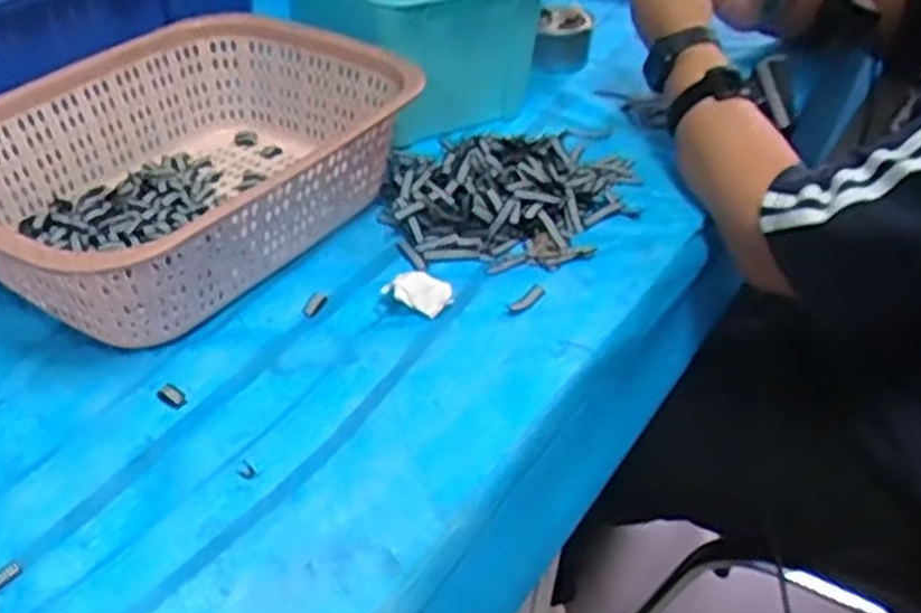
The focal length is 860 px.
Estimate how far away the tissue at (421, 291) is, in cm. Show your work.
Endpoints: (394, 277), (450, 304)
Physical size ≈ 4.5 cm
Size in the image = √((450 - 394)² + (304 - 277)²) = 62 px
Depth = focal length · physical size / size in the image = 860 · 4.5 / 62 = 62.4 cm
